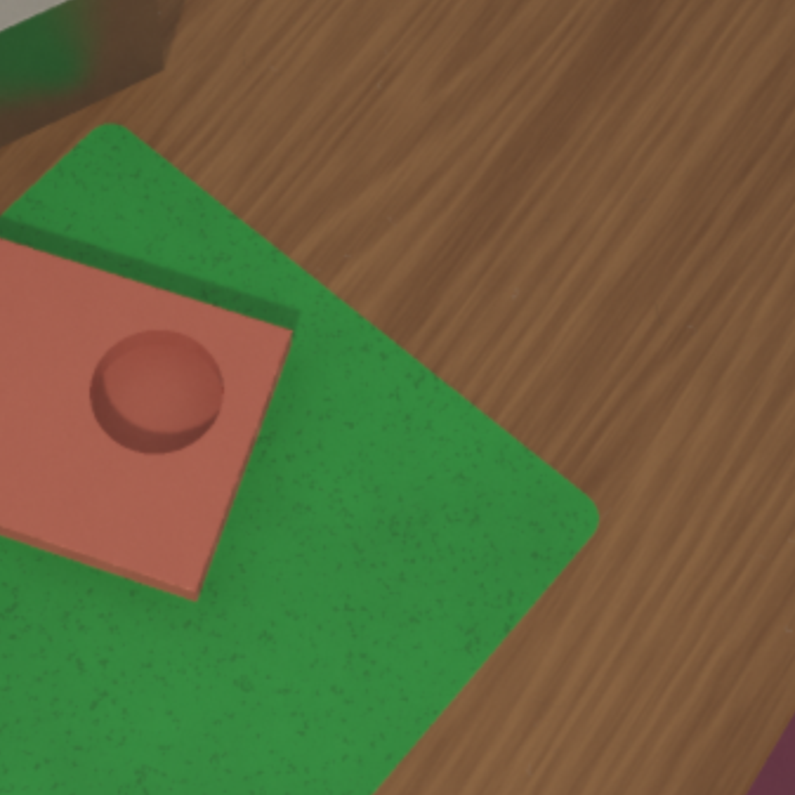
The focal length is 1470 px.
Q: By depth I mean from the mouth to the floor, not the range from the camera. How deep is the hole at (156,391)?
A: 0.5 inches
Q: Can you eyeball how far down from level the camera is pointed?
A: 68 degrees
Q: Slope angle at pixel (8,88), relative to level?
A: 90 degrees
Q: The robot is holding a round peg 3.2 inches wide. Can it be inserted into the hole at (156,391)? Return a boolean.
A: false
